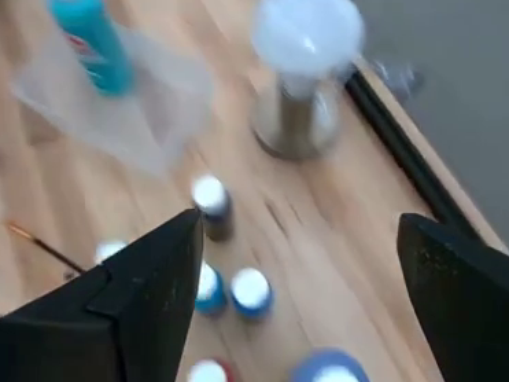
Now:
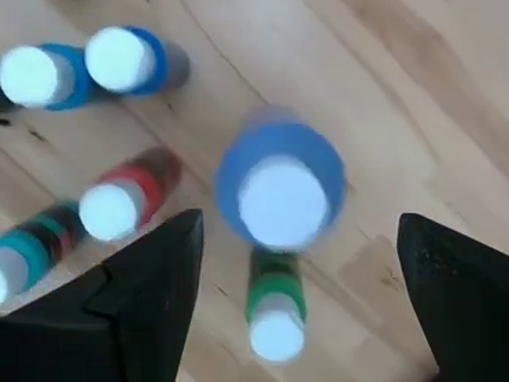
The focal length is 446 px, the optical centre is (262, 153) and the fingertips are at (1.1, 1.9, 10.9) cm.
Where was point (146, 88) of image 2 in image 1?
[258, 310]
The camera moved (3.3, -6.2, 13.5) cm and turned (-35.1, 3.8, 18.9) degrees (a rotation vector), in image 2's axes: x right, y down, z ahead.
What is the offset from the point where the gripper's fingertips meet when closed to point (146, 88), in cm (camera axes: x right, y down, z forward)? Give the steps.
In image 1: (258, 310)
Lens distortion: small
Corrected for the turn = (258, 310) rotated by (35.1, -3.8, -18.9) degrees = (233, 30)
Parallax in x = 233 - 146 = 87 px
Pixels from centre = 233 - 262 = -29 px
Depth = (focal length * move right - pixels from centre * move ahead) / parallax = (446 * 3.3 - (-29) * 13.5) / 87 = (1471.8 - (-391.5)) / 87 = 1863.3 / 87 = 21.4 cm
Right of the camera = (x - centre x) * depth / focal length = (146 - 262) * 21.4 / 446 = -5.6 cm
Down from the camera = (y - centre y) * depth / focal length = (88 - 153) * 21.4 / 446 = -3.1 cm
Offset = (right, down, depth) - fingertips = (-5.6, -3.1, 21.4) - (1.1, 1.9, 10.9) = (-6.7, -5.0, 10.5) cm
Between the fingers? no
